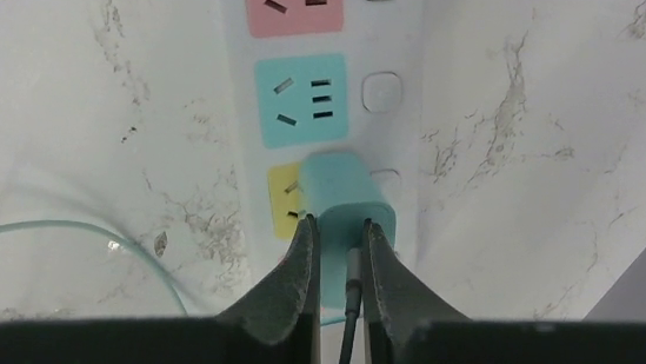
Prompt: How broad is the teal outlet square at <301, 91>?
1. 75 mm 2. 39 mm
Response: 2

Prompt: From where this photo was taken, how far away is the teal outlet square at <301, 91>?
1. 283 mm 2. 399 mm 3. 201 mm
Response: 3

